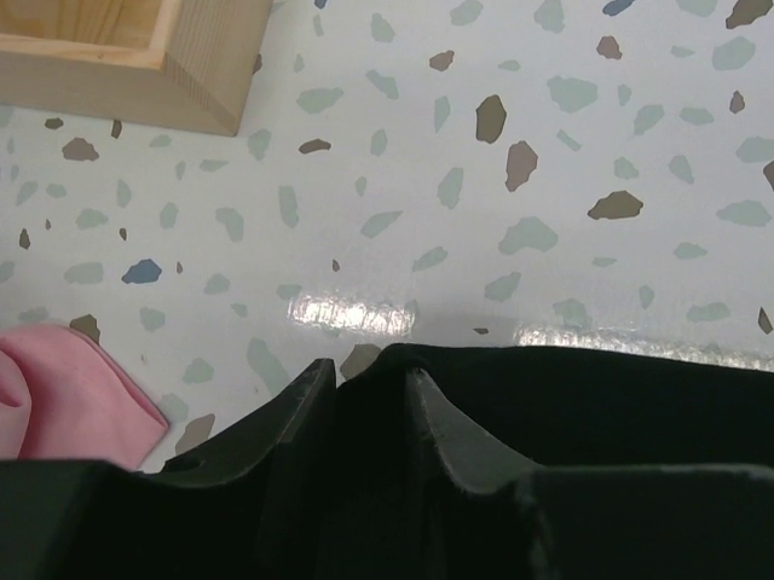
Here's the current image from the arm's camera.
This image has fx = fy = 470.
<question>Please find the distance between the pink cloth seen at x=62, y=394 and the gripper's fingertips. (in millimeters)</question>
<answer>It's 151 mm.</answer>
